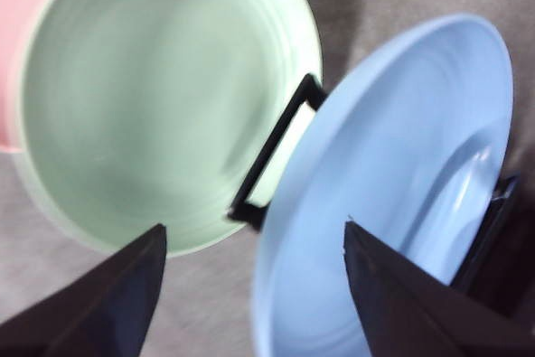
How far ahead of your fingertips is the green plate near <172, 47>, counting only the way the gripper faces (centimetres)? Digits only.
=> 15.0
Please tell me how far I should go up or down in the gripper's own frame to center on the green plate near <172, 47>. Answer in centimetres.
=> 3.4 up
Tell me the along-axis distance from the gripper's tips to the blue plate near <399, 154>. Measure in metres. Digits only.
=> 0.104
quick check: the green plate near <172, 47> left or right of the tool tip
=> left
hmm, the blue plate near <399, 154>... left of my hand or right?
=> right
